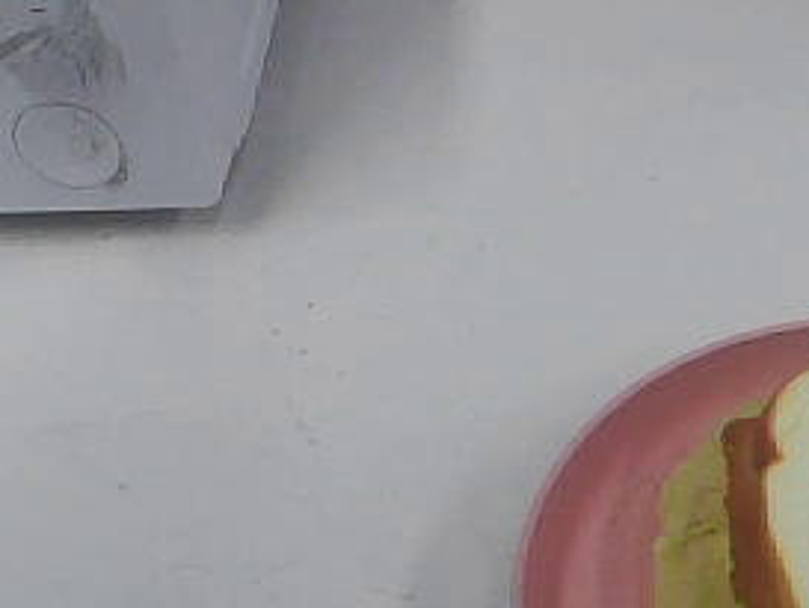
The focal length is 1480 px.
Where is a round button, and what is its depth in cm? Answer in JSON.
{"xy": [69, 146], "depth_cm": 50.7}
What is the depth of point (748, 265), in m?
0.526
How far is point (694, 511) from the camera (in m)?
0.423
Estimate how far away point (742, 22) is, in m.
0.627
